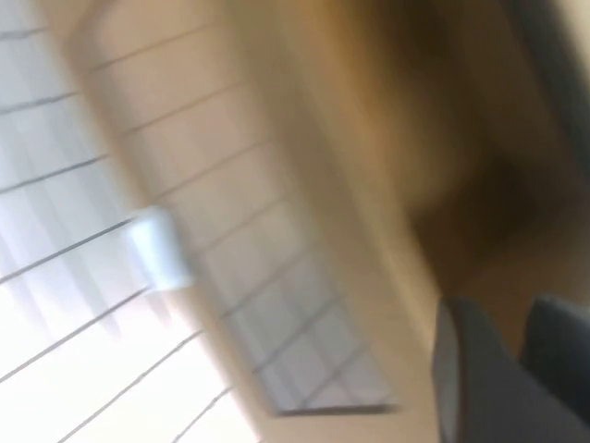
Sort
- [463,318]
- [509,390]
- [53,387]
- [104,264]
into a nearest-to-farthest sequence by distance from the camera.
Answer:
[509,390] < [463,318] < [53,387] < [104,264]

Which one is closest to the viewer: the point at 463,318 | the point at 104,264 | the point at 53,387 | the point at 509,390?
the point at 509,390

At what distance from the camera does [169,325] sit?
397 millimetres

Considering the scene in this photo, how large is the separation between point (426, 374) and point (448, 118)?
207mm

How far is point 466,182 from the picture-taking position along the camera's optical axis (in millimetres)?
335

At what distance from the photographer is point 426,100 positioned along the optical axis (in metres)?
0.333

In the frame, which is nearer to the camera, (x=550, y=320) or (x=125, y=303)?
(x=550, y=320)

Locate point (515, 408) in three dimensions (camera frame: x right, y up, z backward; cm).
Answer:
(2.8, -2.4, -7.2)

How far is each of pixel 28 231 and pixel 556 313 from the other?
1.063 feet

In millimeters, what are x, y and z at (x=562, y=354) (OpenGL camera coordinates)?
(49, -24, -103)

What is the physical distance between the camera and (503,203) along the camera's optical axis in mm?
338

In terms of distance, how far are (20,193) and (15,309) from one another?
0.244ft

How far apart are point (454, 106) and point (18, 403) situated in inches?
11.90

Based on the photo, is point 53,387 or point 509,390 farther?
point 53,387

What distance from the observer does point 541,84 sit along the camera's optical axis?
1.004ft

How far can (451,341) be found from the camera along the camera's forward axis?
100 millimetres

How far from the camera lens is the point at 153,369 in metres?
0.376

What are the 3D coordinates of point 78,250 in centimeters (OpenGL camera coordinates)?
(-14.3, -1.9, -36.8)

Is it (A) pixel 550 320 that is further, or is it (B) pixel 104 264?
(B) pixel 104 264

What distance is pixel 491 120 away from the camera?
0.335 meters

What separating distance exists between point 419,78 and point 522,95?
5.8cm

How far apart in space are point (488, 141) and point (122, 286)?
0.255 meters

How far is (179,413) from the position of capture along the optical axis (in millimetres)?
379
